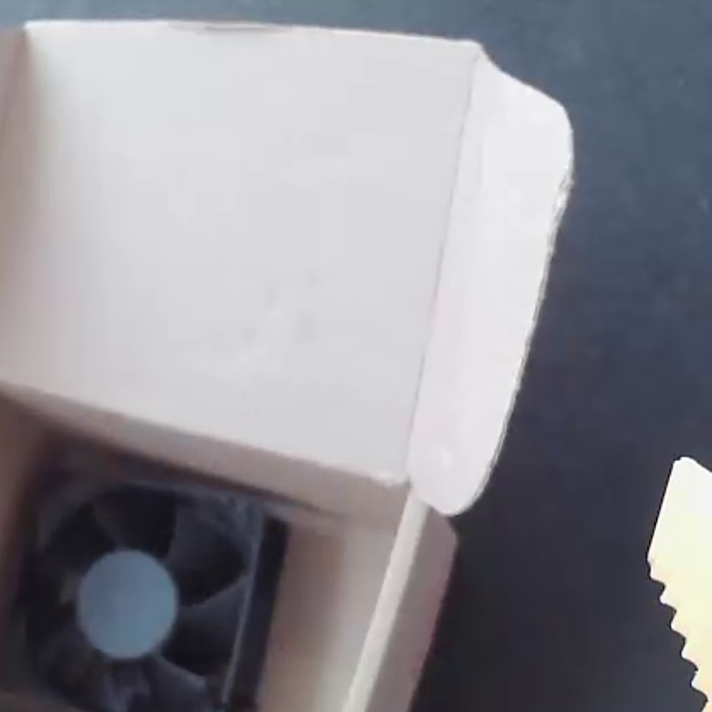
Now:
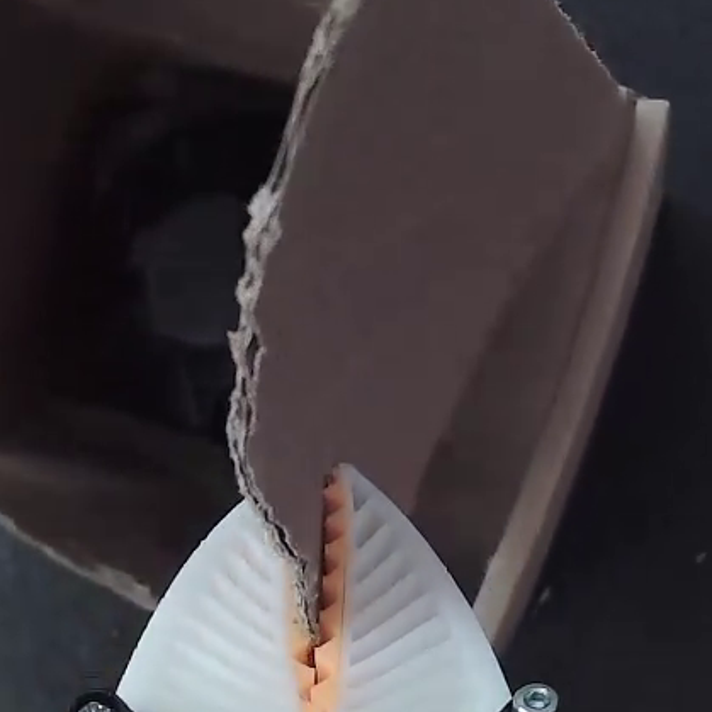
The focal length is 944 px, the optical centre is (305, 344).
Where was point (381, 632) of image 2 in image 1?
out of view
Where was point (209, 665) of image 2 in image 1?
out of view
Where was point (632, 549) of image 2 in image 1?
out of view
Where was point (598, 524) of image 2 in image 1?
out of view
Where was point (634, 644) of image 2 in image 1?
out of view
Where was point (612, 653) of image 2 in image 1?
out of view
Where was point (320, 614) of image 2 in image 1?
out of view
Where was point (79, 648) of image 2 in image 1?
out of view
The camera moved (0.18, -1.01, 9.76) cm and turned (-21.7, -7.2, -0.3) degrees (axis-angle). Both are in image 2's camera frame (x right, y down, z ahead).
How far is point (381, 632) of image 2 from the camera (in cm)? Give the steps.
Same point in image 1: out of view, so can't triangulate
Depth by eye ≈ 11.4 cm
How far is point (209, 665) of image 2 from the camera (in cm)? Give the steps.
Same point in image 1: out of view, so can't triangulate
Depth by eye ≈ 11.1 cm
